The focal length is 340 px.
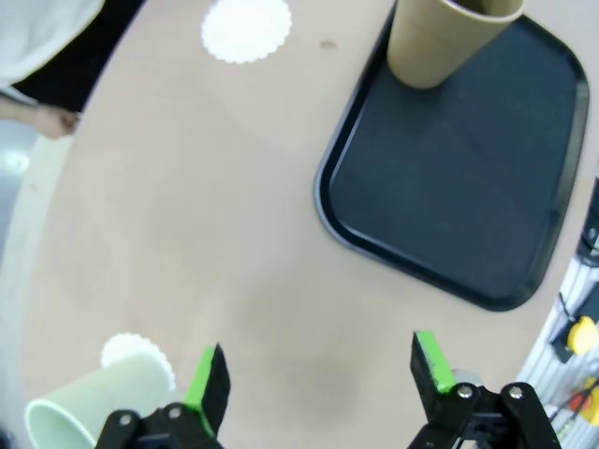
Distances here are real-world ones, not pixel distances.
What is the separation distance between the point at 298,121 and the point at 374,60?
0.10m

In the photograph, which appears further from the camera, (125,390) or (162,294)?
(162,294)

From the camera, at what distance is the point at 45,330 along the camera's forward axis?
1.138ft

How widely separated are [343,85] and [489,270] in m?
0.24

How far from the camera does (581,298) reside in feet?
1.44

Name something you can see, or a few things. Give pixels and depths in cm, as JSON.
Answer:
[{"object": "bare coaster", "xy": [246, 29], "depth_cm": 32.0}]

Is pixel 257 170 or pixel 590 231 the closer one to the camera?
pixel 257 170

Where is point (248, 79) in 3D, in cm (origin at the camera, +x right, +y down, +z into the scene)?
(-5.2, -15.2, 32.1)

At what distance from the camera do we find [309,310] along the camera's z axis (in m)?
0.33

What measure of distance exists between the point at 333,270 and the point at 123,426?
0.846 ft

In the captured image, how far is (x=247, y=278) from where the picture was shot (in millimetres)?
327

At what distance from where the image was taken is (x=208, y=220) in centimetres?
32.8

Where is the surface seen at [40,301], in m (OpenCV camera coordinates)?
(-0.335, 0.093, 0.346)

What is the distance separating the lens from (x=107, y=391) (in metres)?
0.24

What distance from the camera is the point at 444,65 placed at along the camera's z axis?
240mm

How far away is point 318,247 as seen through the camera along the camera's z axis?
1.057ft

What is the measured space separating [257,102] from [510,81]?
0.908ft

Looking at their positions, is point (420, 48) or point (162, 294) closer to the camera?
point (420, 48)
